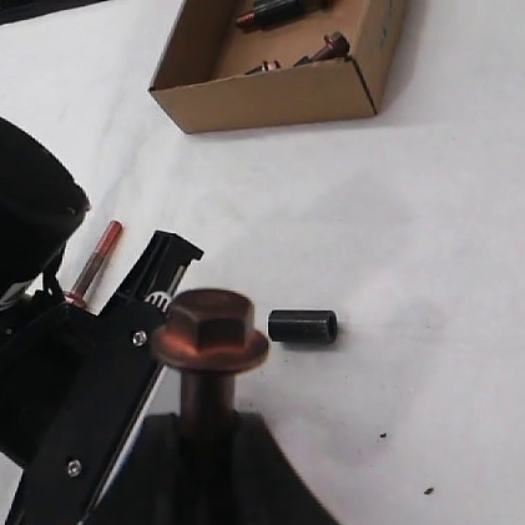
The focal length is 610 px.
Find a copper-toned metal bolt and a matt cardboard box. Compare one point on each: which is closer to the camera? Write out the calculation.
Copper-toned metal bolt: at (207, 327), depth ~ 8.9 cm
Matt cardboard box: at (269, 99), depth ~ 38.0 cm
Depths: 8.9 < 38.0
Closer: copper-toned metal bolt
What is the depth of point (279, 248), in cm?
36.1
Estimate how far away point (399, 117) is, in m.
0.36
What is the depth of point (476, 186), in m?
0.32
